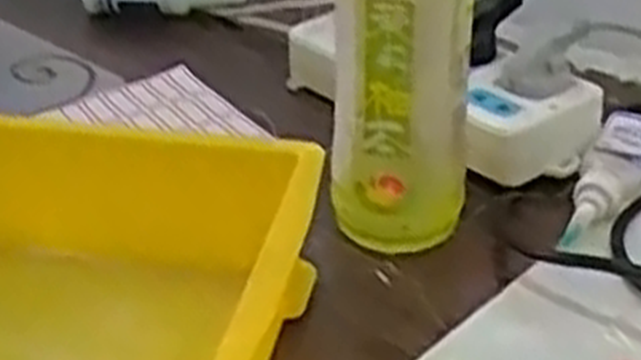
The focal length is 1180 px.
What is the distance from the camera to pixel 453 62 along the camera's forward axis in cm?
55.0

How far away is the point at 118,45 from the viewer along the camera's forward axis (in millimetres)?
864

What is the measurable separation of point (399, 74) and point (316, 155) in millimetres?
53

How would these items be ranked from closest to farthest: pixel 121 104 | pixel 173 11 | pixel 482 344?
pixel 482 344
pixel 121 104
pixel 173 11

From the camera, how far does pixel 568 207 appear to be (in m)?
0.606

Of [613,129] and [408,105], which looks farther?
[613,129]

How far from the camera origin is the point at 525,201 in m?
0.624

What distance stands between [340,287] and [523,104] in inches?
5.67

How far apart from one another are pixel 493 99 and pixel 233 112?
0.194 meters

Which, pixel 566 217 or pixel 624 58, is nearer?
pixel 566 217

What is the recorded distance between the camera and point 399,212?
57.5cm

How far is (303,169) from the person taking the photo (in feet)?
1.718

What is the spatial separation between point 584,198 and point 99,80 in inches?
12.63

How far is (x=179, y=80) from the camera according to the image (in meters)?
0.745

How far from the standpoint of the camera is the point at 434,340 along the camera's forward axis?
0.537m

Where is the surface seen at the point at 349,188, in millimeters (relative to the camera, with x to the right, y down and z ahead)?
(14, 4, 579)

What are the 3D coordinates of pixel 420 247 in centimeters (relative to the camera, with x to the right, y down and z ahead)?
(5.0, 3.4, 60.2)

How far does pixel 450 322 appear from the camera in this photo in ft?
1.801

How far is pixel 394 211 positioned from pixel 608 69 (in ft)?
0.773

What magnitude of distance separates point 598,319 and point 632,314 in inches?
0.58

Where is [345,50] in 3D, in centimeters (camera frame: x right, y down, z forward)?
(1.1, -6.1, 55.3)

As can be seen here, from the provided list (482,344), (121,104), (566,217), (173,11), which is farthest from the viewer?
(173,11)
